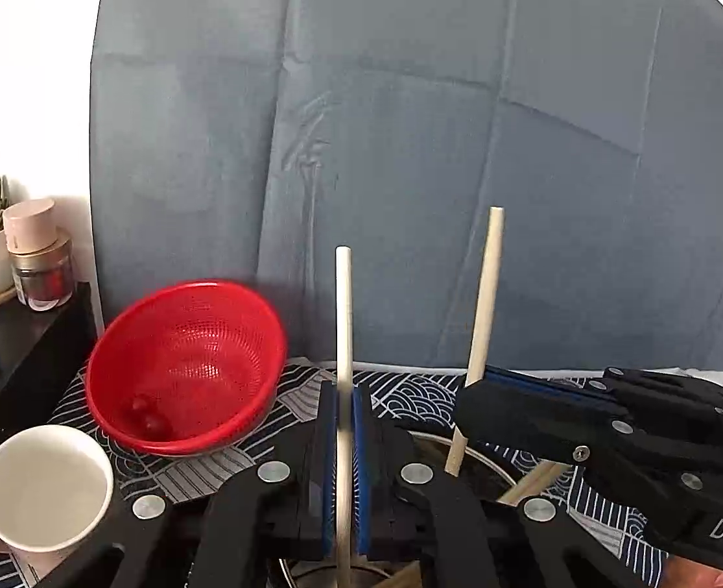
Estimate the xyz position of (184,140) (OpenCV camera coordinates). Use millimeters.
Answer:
(-156, -137, 311)

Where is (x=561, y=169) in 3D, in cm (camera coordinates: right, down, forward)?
(20.7, -12.8, 36.1)

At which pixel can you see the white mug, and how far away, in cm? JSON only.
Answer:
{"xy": [47, 487], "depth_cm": 18.5}

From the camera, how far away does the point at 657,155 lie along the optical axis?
36.5 cm

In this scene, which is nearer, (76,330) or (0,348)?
(0,348)

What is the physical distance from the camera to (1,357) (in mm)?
231

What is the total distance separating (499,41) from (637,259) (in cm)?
32.2

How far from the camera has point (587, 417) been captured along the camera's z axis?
0.310 feet

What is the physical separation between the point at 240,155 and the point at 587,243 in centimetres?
38.0

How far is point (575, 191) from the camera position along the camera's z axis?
375mm

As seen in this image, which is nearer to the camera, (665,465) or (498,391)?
(665,465)

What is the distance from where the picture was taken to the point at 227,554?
0.178 feet

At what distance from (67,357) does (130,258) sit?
0.123 m

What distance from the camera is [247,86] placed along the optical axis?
0.975 feet

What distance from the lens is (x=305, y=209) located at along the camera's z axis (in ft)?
1.167

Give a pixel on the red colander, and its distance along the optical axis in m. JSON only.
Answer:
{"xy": [187, 365], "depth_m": 0.359}

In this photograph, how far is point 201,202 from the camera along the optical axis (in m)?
0.340

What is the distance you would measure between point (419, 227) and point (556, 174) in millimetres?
158

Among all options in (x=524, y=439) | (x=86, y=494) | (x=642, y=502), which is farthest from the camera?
(x=86, y=494)

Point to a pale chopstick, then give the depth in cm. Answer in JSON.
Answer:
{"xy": [343, 392], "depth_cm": 11.9}
